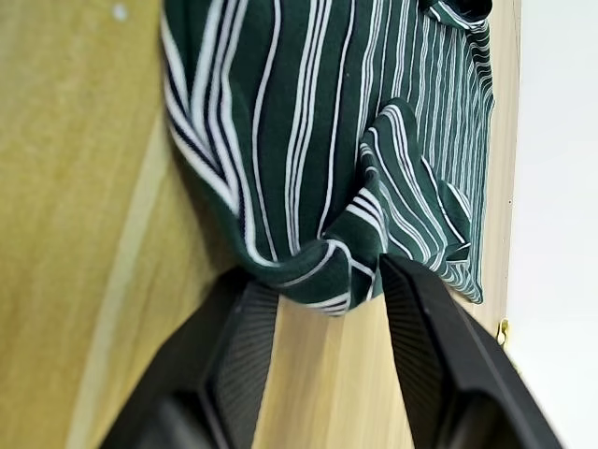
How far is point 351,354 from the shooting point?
5.93 inches

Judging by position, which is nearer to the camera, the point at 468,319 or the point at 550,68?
the point at 468,319

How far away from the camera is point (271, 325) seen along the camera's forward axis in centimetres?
8.1

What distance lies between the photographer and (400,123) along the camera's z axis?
0.164m

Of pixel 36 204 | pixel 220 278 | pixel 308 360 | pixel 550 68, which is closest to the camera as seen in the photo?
pixel 36 204

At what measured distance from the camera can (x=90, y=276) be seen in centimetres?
6.9

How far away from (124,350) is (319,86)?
0.346 feet

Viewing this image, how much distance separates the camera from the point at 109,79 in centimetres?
7.3

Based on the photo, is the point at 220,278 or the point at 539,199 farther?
the point at 539,199

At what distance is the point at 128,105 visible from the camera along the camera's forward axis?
7.3 cm

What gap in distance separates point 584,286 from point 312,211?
0.744 m

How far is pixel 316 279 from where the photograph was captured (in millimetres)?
83

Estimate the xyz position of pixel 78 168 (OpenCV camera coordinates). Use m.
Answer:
(-0.051, -0.016, 0.065)

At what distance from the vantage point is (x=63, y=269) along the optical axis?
6.8 cm

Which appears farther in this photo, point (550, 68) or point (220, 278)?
point (550, 68)

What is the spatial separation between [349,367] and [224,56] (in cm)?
14.6

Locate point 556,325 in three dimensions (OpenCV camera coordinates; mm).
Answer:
(534, 177, 591)

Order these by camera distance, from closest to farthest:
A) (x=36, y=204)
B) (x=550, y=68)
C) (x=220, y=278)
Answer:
(x=36, y=204)
(x=220, y=278)
(x=550, y=68)

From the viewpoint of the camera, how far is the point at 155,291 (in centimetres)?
7.6

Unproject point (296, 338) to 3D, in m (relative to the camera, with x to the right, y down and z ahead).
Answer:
(-0.002, 0.041, 0.118)

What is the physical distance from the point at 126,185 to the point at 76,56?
30 millimetres

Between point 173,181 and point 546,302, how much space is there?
78.1cm

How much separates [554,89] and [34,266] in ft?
2.869
